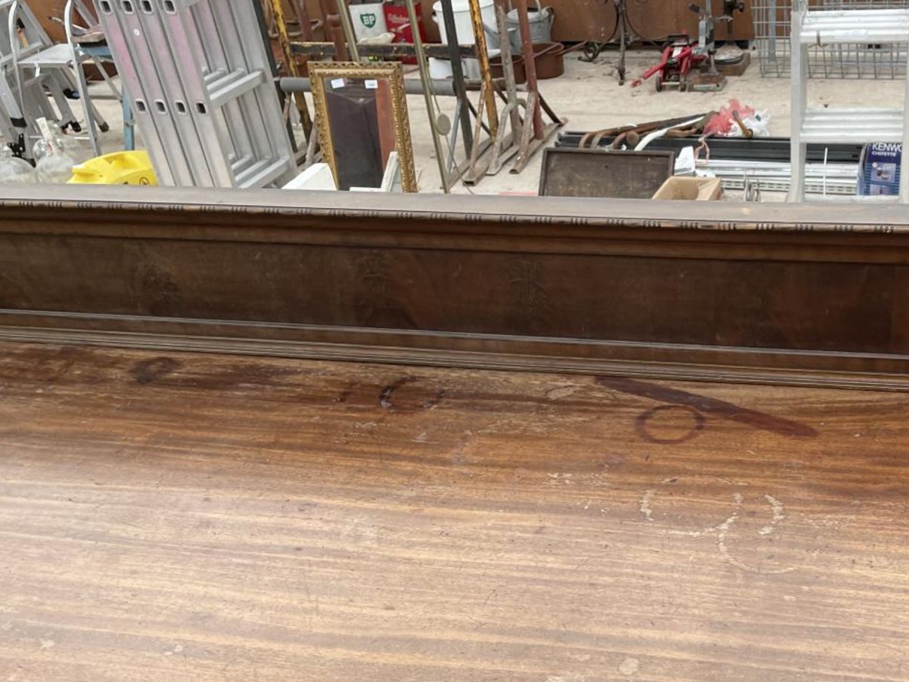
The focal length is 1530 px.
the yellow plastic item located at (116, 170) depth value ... 341 centimeters
